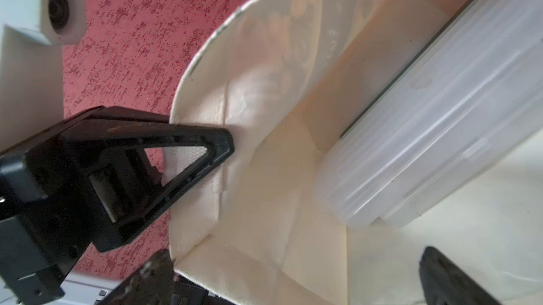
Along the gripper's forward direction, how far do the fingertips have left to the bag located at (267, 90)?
Approximately 8.0 cm
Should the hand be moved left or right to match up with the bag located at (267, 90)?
Left
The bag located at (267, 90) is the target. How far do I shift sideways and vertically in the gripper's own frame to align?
1.6 cm to the left and 3.7 cm up
